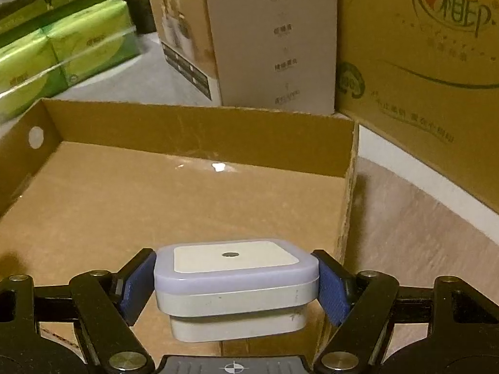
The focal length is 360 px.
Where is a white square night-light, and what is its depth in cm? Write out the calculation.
Location: (234, 282)
Opposite edges: (155, 295), (319, 285)
Size in pixels = sqrt((319 - 155)^2 + (295 - 285)^2) = 164 px
Real size: about 5.2 cm
Depth = focal length * real size / size in pixels = 360 * 5.2 / 164 = 11.4 cm
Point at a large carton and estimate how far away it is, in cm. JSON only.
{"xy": [476, 29], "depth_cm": 19.8}
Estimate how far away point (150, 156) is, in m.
0.360
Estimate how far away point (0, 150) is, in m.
0.318
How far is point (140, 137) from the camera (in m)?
0.353
